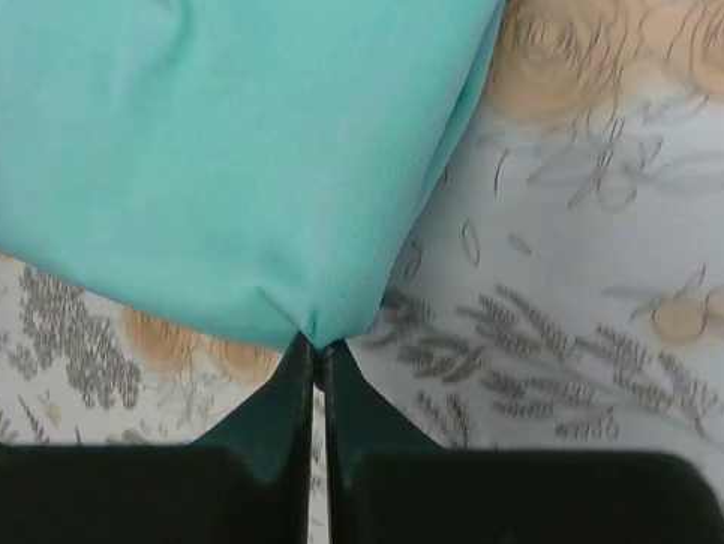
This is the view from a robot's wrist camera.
distance from camera to point x=251, y=388	8.5 inches.
point x=305, y=107 compared to point x=69, y=144, nearer	Point x=305, y=107.
distant one of point x=338, y=11, point x=63, y=283	Point x=63, y=283.
spatial distance point x=251, y=388 to point x=63, y=283	4.2 inches.
measured depth of point x=224, y=248	7.1 inches.
range point x=146, y=517 to point x=338, y=11	6.2 inches.
estimated 3D distance, point x=305, y=107 to point x=224, y=248	1.9 inches.
